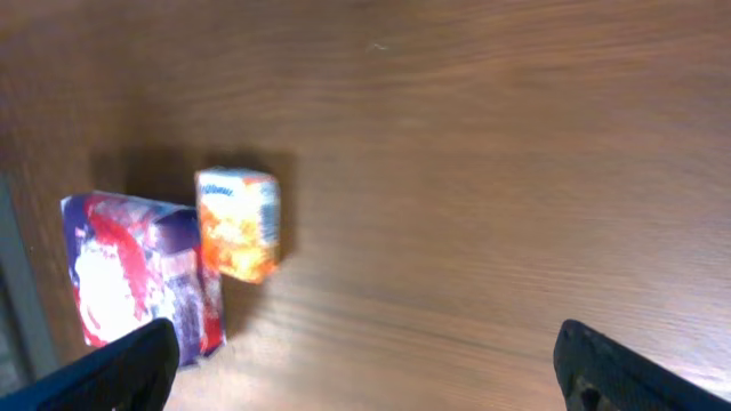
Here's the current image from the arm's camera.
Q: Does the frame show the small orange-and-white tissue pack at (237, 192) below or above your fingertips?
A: Above
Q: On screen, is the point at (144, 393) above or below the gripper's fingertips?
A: Below
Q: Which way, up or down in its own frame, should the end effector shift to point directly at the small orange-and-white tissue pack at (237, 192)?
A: Down
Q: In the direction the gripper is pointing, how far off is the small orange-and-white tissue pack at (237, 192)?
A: 15.6cm
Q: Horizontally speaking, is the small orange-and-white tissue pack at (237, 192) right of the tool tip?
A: No
